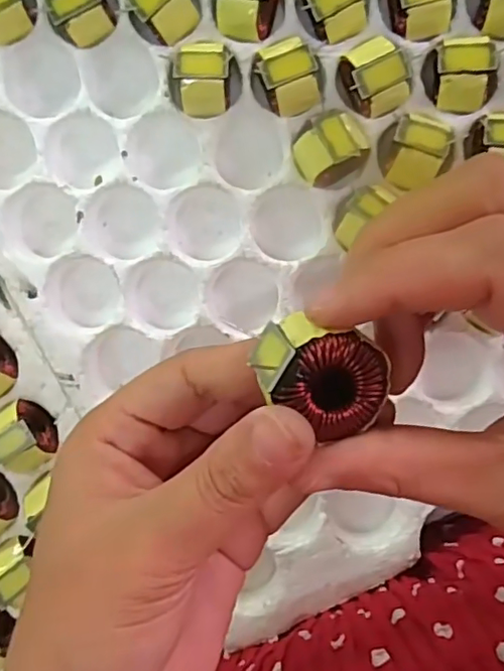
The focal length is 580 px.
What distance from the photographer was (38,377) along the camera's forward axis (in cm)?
27.1

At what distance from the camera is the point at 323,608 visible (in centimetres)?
28.0

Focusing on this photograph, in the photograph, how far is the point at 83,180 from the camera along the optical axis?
0.28 meters

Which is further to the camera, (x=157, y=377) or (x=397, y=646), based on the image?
(x=397, y=646)

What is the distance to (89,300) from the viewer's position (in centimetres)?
28.5

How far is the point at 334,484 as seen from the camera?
0.15m

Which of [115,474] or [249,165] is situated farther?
[249,165]

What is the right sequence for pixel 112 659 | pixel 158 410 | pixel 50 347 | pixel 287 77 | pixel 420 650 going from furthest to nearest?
1. pixel 50 347
2. pixel 287 77
3. pixel 420 650
4. pixel 158 410
5. pixel 112 659

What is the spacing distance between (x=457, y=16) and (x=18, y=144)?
0.21 m

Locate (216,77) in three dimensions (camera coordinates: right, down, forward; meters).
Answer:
(-0.015, -0.111, 0.245)

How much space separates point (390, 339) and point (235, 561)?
0.09 meters

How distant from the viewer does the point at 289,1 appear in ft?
0.83

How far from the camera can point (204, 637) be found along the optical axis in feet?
0.59

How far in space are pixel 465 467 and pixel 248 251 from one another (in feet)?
0.49

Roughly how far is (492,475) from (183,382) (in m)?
0.09

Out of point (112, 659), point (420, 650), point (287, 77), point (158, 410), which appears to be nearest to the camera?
point (112, 659)

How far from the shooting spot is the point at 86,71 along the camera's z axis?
0.26m

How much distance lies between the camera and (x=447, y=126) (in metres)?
0.25

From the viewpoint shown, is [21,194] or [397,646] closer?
[397,646]

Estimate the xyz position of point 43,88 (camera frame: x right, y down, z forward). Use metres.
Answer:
(-0.101, -0.120, 0.273)

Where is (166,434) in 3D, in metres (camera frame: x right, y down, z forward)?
(-0.026, 0.030, 0.178)

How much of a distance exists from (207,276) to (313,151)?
2.89 inches

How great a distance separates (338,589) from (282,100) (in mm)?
226
